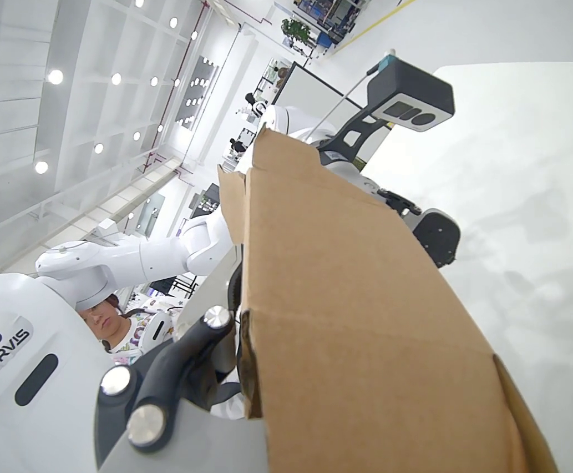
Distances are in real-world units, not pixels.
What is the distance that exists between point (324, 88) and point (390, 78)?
149.7cm

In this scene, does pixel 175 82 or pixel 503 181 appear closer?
pixel 503 181

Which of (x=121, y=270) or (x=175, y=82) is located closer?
(x=121, y=270)

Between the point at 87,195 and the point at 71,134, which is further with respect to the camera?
the point at 87,195

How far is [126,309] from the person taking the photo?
99.2cm

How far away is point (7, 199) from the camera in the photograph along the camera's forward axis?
356.9cm

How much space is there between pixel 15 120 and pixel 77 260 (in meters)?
4.510

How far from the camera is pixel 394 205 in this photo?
256 millimetres

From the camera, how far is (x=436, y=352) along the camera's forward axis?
0.257 feet

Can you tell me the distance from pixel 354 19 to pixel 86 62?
13.112 feet

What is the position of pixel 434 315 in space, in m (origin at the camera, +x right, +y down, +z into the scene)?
(0.048, 0.025, 0.088)

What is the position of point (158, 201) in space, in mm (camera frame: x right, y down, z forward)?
(-2894, -817, 5739)

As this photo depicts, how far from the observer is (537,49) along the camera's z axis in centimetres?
98.6

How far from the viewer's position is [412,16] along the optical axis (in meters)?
2.076

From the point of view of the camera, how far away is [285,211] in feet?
0.330

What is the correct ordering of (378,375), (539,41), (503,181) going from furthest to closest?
1. (539,41)
2. (503,181)
3. (378,375)

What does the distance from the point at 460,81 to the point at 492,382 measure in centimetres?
55.1

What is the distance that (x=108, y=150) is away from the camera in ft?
16.587

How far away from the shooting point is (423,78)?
0.205 m

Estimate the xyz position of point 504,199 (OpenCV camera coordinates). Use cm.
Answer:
(24.5, -4.3, 30.5)

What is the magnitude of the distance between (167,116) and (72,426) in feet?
22.111

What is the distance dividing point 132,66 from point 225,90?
1788 mm

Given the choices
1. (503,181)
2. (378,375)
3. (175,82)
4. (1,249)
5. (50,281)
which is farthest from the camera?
(175,82)
